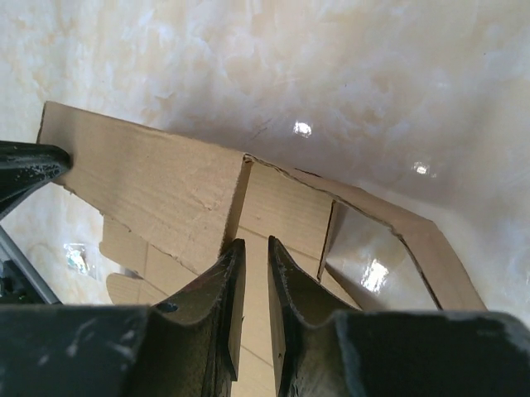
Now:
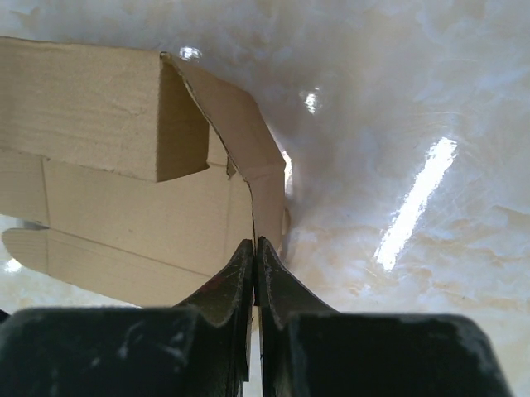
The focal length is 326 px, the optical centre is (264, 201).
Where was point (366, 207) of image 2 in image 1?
hidden
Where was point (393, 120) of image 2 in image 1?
out of view
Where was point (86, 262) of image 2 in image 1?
hidden
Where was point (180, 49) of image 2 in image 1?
[289, 124]
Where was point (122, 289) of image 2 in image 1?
hidden
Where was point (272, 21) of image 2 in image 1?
[388, 96]
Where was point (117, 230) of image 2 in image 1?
hidden
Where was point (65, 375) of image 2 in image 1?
on the gripper
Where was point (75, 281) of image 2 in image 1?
hidden
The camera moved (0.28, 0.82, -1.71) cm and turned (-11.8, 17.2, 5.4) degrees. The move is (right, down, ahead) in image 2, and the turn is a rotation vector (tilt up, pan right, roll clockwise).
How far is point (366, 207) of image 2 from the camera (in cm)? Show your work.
In image 1: hidden, so can't triangulate
Depth by eye ≈ 20.3 cm
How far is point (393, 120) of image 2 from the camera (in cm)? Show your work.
In image 1: out of view, so can't triangulate
Depth by eye ≈ 18.3 cm
